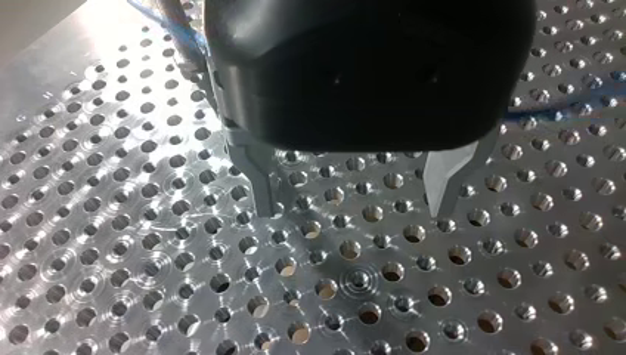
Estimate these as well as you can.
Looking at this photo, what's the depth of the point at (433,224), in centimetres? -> ~19.4 cm.
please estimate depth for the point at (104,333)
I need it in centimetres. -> ~18.4 cm.
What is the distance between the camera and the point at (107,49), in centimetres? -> ~28.1 cm.
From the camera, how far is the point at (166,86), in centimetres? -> ~25.8 cm.
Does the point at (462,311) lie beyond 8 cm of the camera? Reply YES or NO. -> YES.
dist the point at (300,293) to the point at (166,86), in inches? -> ~5.9 in.
